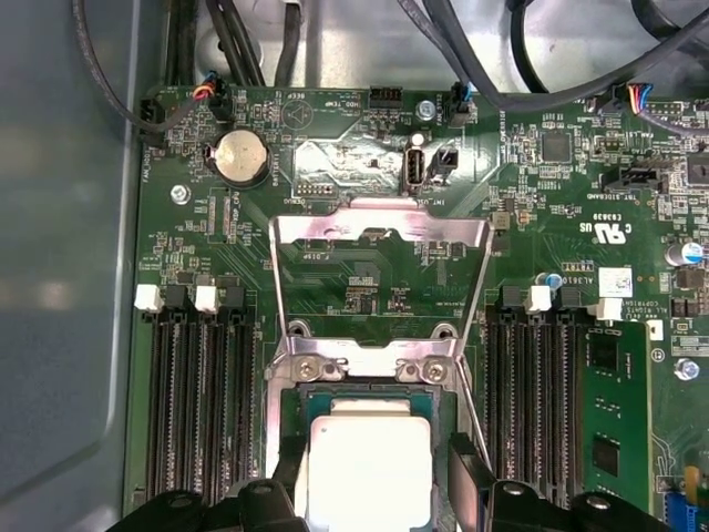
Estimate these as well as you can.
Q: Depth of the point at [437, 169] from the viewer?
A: 16.5 cm
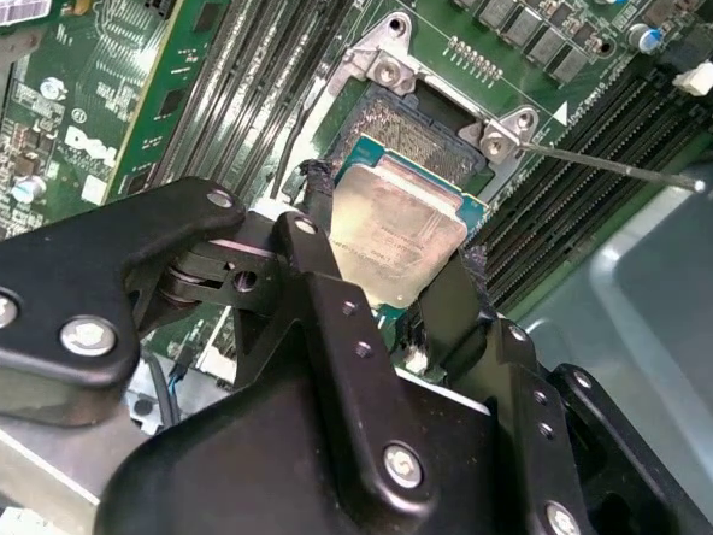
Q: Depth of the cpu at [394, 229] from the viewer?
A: 14.5 cm
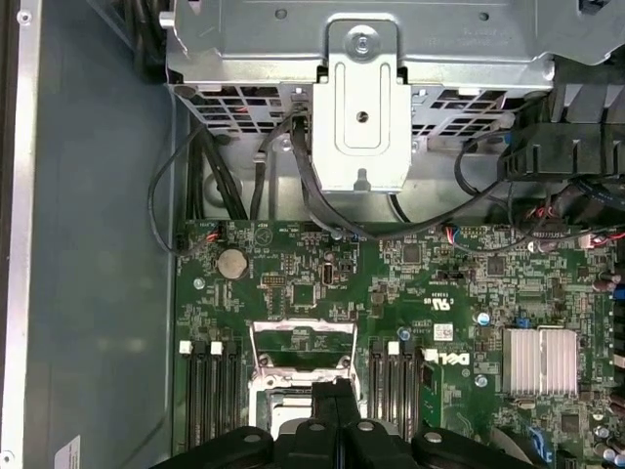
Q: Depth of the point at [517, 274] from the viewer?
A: 26.5 cm
